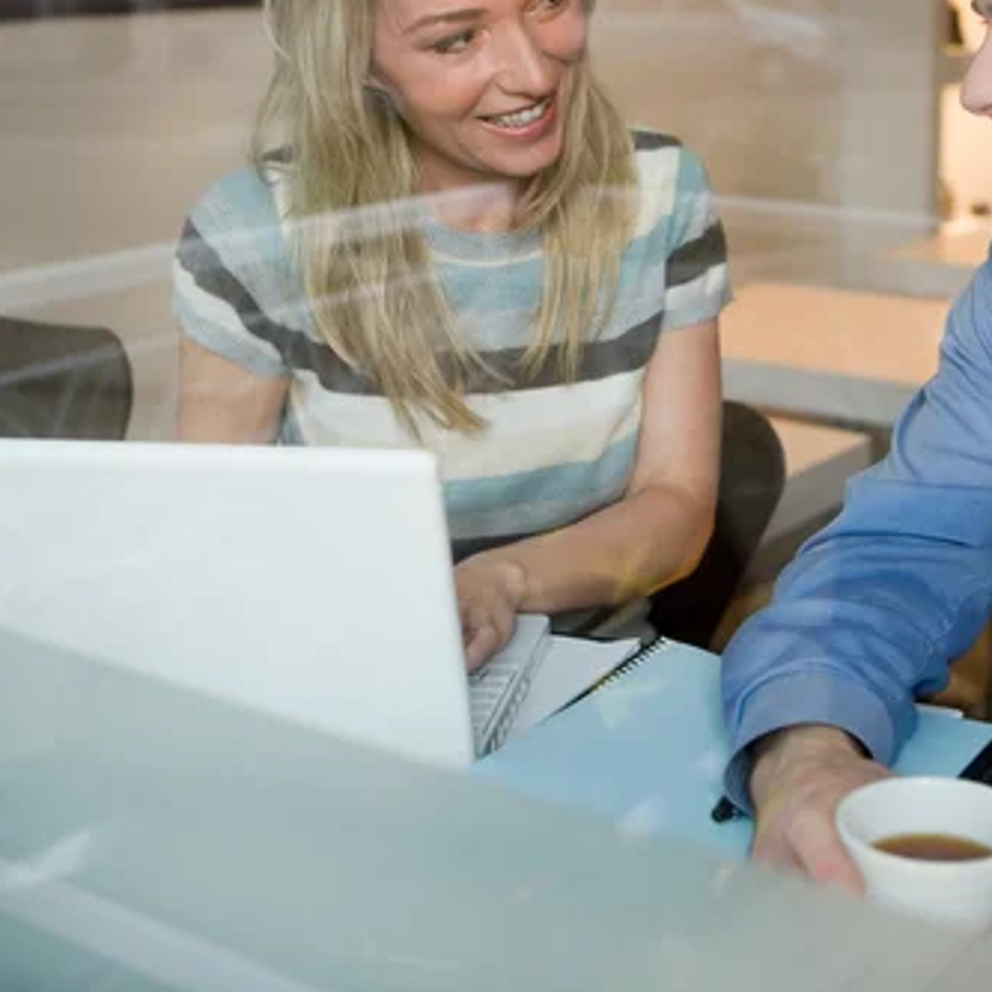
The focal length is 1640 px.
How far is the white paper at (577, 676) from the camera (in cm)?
101.9
